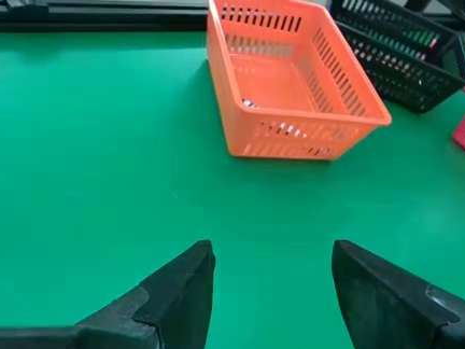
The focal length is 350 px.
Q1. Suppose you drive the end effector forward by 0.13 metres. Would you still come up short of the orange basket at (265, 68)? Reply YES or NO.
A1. YES

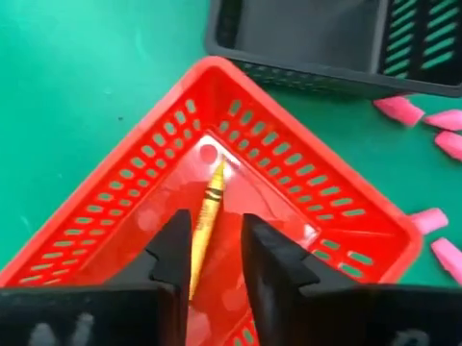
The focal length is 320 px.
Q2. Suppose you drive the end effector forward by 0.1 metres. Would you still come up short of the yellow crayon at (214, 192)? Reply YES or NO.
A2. NO

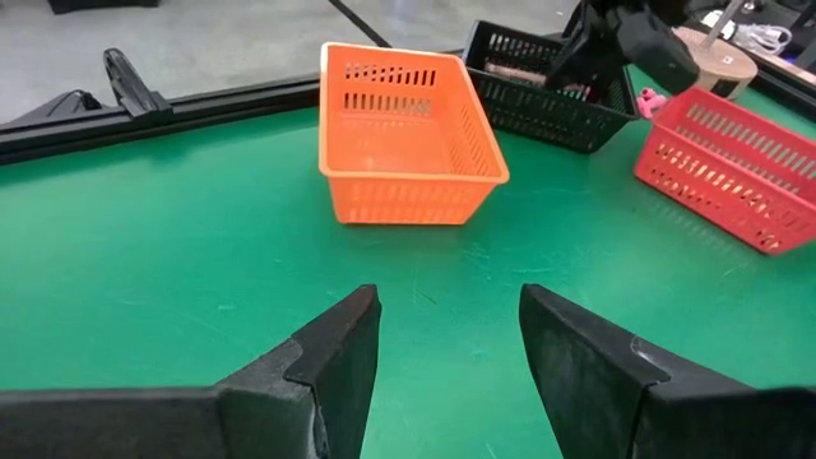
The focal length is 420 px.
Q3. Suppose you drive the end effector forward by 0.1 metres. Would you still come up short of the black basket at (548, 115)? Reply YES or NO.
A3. YES

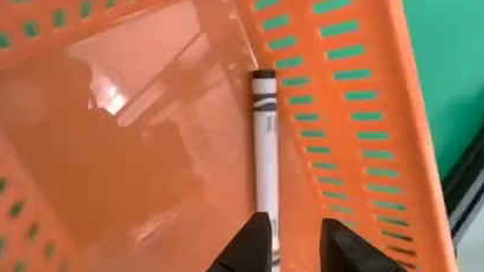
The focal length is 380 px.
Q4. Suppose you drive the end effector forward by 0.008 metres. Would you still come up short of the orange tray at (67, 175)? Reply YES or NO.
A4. YES

